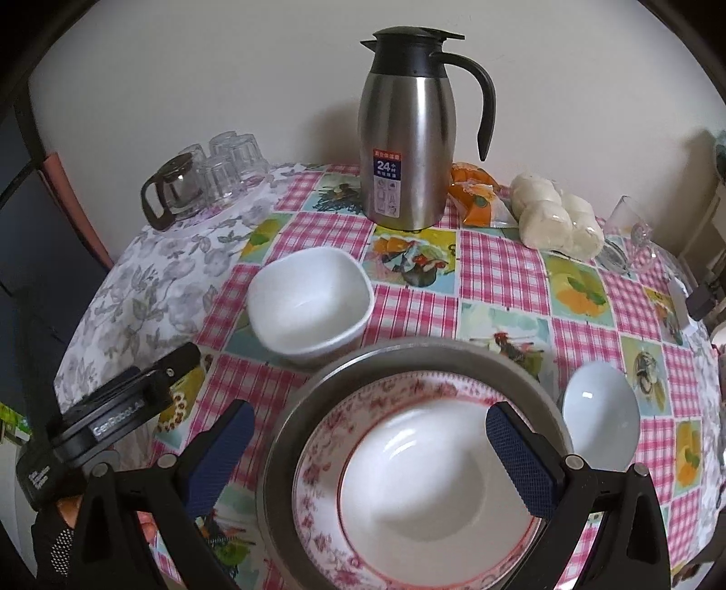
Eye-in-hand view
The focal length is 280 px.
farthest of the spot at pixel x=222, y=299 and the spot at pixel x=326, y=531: The spot at pixel x=222, y=299.
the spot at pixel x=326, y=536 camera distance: 0.15 m.
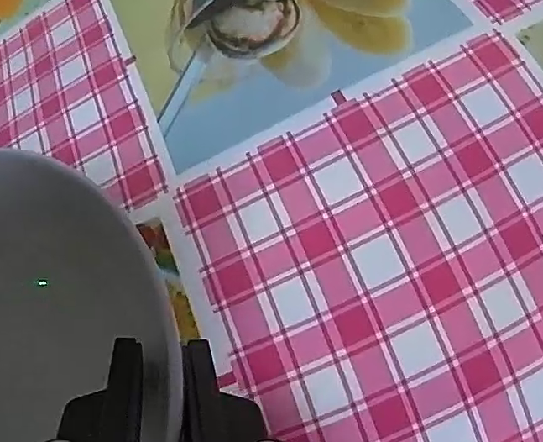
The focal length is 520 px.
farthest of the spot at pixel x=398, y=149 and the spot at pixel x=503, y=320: The spot at pixel x=398, y=149.
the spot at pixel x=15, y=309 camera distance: 0.13 m.
